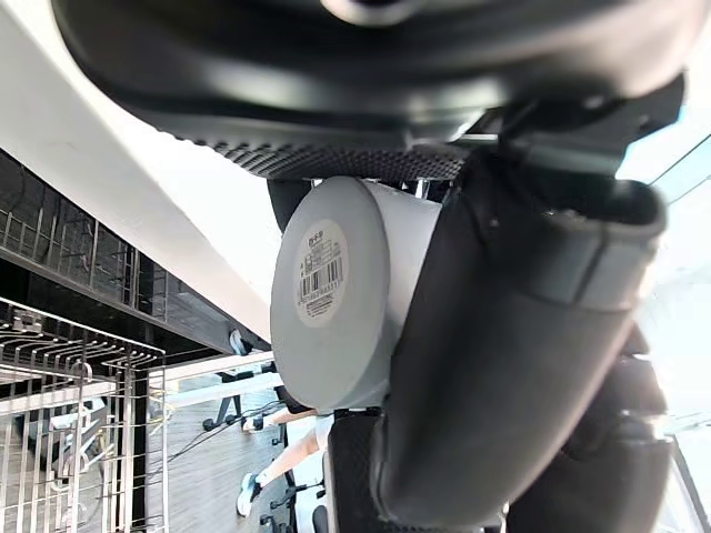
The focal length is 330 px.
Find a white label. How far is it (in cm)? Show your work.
Position in the image: (322, 260)
Opposite edges: (314, 327), (328, 220)
Size in pixels = sqrt((328 - 314)^2 + (327 - 220)^2) = 108 px
Physical size: about 3.0 cm
Depth = focal length * physical size / size in pixels = 330 * 3.0 / 108 = 9.2 cm
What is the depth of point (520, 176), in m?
0.05
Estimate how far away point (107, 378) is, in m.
0.55
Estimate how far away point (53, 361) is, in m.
0.45
